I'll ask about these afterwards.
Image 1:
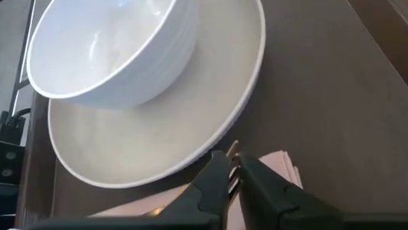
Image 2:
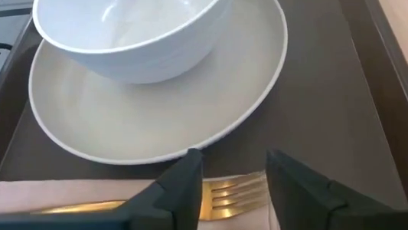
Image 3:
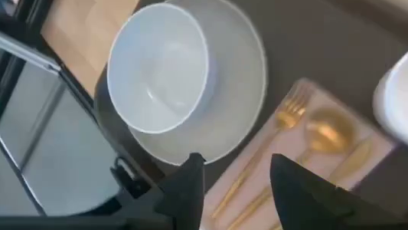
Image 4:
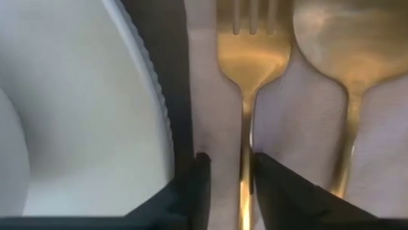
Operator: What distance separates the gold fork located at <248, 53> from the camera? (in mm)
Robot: About 90 mm.
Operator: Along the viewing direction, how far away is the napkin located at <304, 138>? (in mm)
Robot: I'd estimate 93 mm.
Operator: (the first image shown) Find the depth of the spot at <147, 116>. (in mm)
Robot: Estimated at 224 mm.
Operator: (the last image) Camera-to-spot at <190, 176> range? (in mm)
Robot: Close to 79 mm.
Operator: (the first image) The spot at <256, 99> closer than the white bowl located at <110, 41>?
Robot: yes
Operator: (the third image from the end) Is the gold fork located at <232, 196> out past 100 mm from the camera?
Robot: yes
